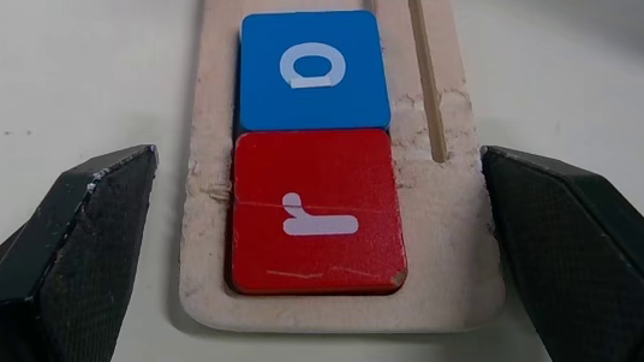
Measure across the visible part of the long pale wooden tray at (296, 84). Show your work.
True size ≈ 5.8 cm
Opposite edges: (196, 84), (464, 84)
Apparent size = 464 - 196 = 268 px
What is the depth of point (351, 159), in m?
0.091
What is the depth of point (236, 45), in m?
0.110
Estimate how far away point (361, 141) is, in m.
0.093
